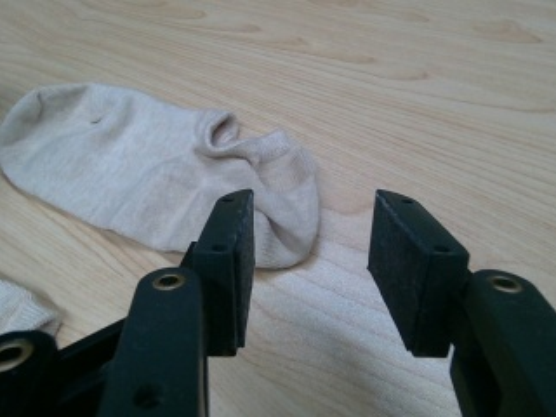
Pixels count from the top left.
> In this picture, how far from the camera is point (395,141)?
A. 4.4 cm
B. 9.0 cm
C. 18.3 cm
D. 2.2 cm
C
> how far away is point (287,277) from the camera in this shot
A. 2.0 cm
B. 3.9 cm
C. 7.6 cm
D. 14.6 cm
D
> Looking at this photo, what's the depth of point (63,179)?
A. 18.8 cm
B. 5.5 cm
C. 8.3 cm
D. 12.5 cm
A
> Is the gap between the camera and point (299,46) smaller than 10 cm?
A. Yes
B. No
B
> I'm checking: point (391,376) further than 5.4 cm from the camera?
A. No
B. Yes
B
